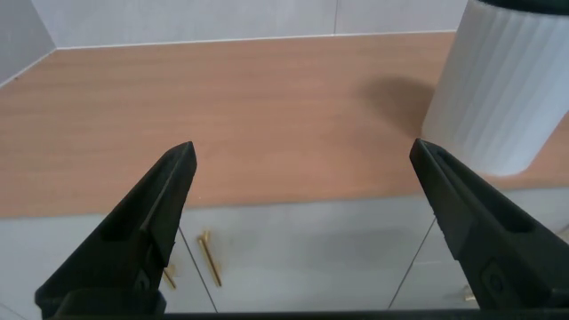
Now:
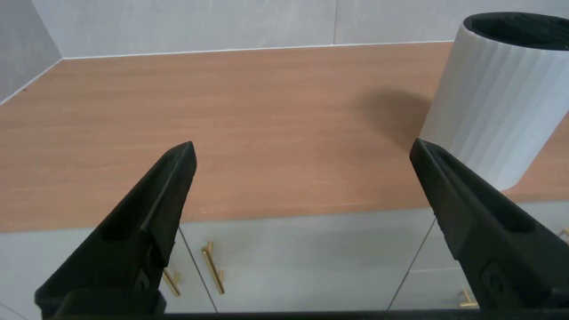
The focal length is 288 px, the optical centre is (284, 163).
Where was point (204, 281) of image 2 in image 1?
[202, 273]
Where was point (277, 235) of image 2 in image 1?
[277, 223]
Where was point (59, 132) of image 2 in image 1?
[51, 120]
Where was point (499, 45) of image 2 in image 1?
[512, 14]
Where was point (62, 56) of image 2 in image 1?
[56, 46]
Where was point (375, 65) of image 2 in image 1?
[377, 54]
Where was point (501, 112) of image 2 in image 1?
[513, 90]
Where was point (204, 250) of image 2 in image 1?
[199, 238]
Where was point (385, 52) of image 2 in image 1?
[387, 41]
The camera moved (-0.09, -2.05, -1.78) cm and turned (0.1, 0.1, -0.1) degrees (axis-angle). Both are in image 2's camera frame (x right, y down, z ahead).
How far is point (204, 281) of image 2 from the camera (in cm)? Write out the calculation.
In image 1: (202, 273)
Lens distortion: small
Corrected for the turn = (202, 273) rotated by (-0.1, -0.1, 0.1) degrees = (201, 273)
Parallax in y = 273 − 281 = -8 px, too small to triangulate
Depth ≈ 54.0 cm
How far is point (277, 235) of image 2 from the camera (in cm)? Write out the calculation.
In image 1: (277, 223)
Lens distortion: small
Corrected for the turn = (277, 223) rotated by (-0.1, -0.1, 0.1) degrees = (276, 224)
Parallax in y = 224 − 235 = -11 px
Pixels from centre = 224 − 163 = 61 px
Depth = (focal length × move down − pixels from centre × move ahead) ÷ parallax = (288 × (-2.05) − 61 × (-1.78)) ÷ (-11) = (-590.4 − (-108.58)) ÷ (-11) = -481.82 ÷ (-11) = 43.8 cm
